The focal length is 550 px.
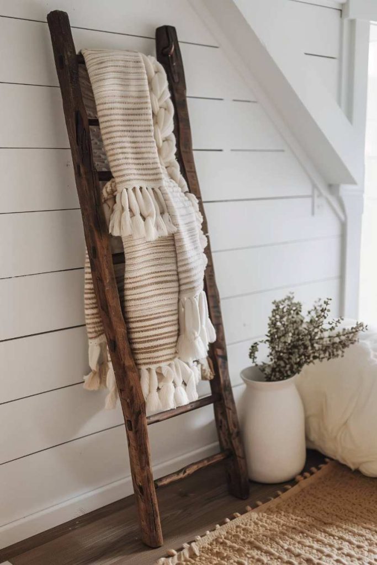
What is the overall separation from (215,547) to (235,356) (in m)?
0.68

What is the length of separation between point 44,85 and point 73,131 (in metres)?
0.17

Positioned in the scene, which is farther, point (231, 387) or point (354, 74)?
point (354, 74)

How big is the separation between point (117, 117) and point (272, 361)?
88cm

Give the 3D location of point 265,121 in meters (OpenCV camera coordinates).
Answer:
(0.27, -0.57, 1.95)

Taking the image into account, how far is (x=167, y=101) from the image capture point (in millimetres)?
1556

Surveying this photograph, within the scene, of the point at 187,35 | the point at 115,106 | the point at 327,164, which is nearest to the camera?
the point at 115,106

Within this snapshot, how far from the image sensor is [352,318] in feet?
7.57

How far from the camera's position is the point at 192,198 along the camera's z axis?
1.59 metres

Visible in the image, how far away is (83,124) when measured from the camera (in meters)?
1.39

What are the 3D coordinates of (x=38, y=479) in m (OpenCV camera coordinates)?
(-0.42, 0.55, 1.54)

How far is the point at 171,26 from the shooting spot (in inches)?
63.4

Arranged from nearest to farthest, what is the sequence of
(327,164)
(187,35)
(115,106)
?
(115,106) < (187,35) < (327,164)

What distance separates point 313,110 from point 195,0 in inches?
20.9

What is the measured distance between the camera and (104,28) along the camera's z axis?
1.53m

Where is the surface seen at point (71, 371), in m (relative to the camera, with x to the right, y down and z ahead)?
(-0.33, 0.25, 1.57)

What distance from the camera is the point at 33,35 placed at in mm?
1419

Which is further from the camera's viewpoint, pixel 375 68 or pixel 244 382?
pixel 375 68

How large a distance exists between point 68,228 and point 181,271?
0.34 metres

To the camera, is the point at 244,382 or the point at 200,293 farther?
the point at 244,382

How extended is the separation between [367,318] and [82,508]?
152 cm

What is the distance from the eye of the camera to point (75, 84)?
1392mm

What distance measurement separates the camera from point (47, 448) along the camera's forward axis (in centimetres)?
154
